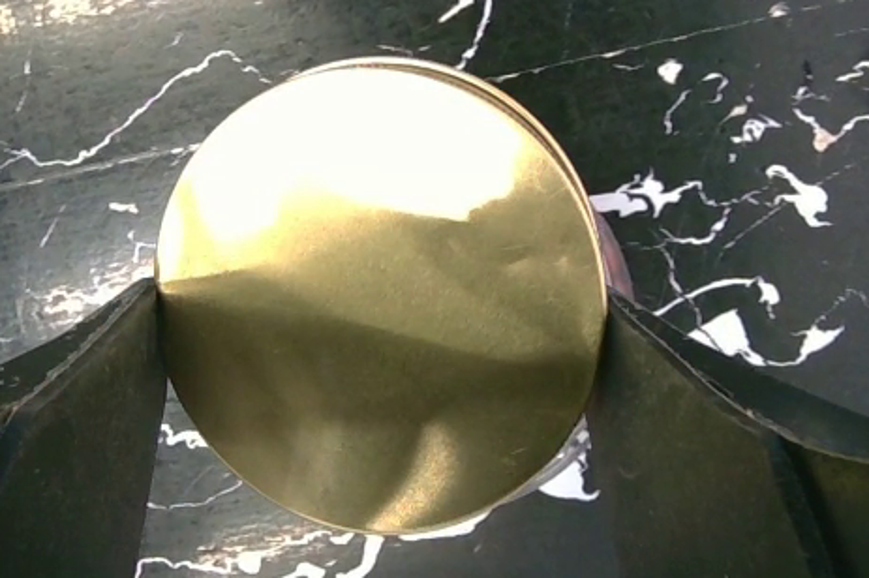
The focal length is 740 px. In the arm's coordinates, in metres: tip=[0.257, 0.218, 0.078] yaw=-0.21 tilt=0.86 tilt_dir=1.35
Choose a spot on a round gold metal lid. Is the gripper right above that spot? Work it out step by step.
Round gold metal lid: at (381, 278)
Going straight down, the gripper lands at: (377, 298)
Error right in the picture ~ 0.000 m
Error up in the picture ~ 0.007 m
Picture right, in the arm's axes = (cos(yaw), sin(yaw)) = (cos(-0.21), sin(-0.21)) = (0.978, -0.208)
Picture up, in the arm's axes = (-sin(yaw), cos(yaw)) = (0.208, 0.978)
Move = error right * picture right + error up * picture up = 0.000 * (0.978, -0.208) + 0.007 * (0.208, 0.978) = (0.001, 0.007) m
Target = tip + move = (0.257, 0.218) + (0.001, 0.007) = (0.258, 0.225) m
Distance to move = sqrt(0.001**2 + 0.007**2) = 0.007 m
Lined up (within 0.02 m)? 0.007 < 0.02, so yes
